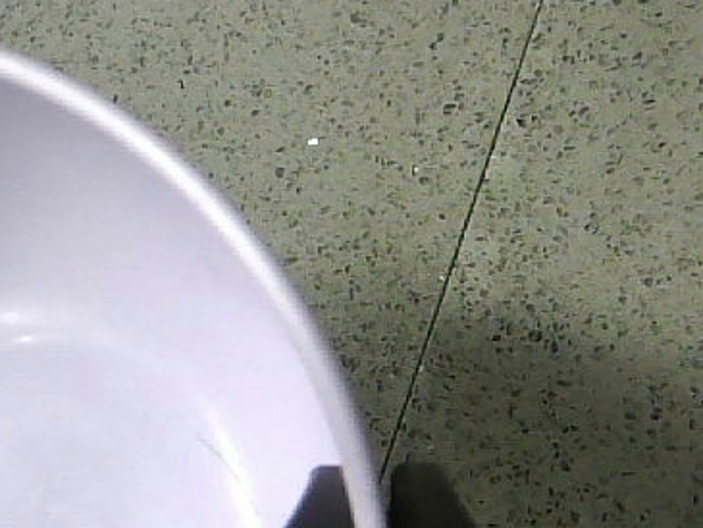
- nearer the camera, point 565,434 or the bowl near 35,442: the bowl near 35,442
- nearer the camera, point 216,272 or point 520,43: point 216,272
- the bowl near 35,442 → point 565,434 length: 14.6 centimetres
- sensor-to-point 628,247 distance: 26.8 centimetres
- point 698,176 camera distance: 27.1 centimetres
